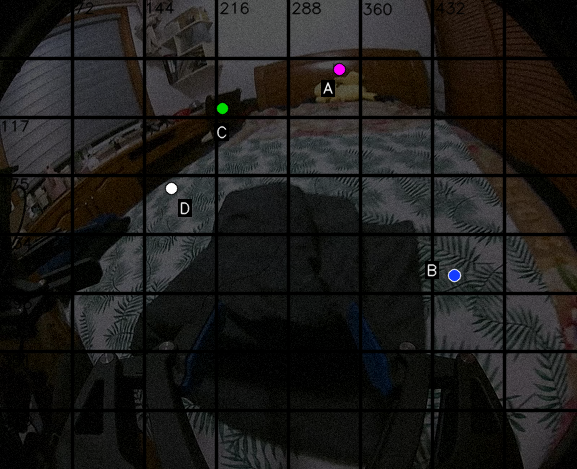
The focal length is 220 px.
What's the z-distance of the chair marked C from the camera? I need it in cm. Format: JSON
{"result_cm": 126.4}
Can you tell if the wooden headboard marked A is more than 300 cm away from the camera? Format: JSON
{"result": false}
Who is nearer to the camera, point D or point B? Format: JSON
{"result": "point B"}
